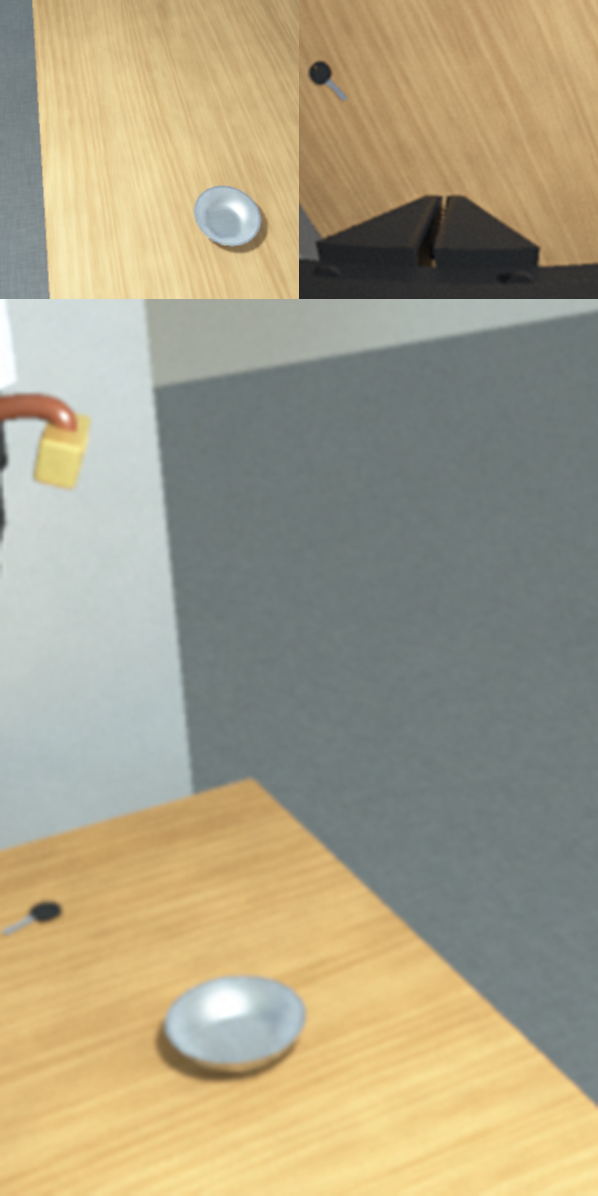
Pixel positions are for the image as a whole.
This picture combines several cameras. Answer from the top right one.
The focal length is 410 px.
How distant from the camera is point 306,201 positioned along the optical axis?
0.463 meters

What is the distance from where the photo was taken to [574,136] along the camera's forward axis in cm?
40.4

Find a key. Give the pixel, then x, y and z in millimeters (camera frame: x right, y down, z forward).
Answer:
(324, 77), at (-128, -71, 401)

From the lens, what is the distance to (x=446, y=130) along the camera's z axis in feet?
1.358

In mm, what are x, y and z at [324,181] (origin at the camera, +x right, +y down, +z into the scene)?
(-141, 37, 450)

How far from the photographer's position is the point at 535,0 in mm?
358

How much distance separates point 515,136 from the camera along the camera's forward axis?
0.410 m

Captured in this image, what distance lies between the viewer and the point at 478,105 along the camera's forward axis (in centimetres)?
40.1

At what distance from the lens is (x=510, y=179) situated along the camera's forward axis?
429 millimetres

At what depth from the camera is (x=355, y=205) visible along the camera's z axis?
458mm
